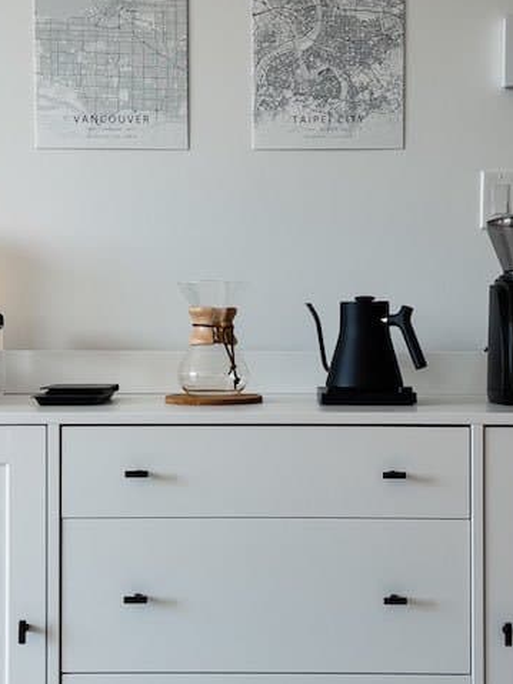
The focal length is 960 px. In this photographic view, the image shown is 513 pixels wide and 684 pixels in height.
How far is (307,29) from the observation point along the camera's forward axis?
2.29m

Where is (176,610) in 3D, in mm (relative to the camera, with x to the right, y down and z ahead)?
(-151, 506, 1806)

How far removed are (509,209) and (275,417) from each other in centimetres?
87

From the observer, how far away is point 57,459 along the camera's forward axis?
182 cm

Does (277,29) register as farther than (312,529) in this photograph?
Yes

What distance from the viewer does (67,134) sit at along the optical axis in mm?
2304

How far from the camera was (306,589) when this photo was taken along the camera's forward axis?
5.90 ft

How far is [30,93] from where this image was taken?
91.1 inches

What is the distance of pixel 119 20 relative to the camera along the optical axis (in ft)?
7.54

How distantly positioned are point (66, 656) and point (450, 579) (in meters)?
0.74

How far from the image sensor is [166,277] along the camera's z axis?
231cm

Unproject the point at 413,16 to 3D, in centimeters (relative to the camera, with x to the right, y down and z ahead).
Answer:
(38, -78, 229)

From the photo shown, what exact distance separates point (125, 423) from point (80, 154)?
800 millimetres

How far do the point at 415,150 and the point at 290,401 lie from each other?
0.70m

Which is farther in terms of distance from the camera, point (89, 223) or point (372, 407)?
point (89, 223)

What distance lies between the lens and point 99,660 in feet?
5.93

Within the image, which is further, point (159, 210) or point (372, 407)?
point (159, 210)

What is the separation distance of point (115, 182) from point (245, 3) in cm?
53

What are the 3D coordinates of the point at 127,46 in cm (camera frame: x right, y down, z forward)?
(-31, -71, 230)

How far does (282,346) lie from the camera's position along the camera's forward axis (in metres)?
2.30

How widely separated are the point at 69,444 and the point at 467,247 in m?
1.07
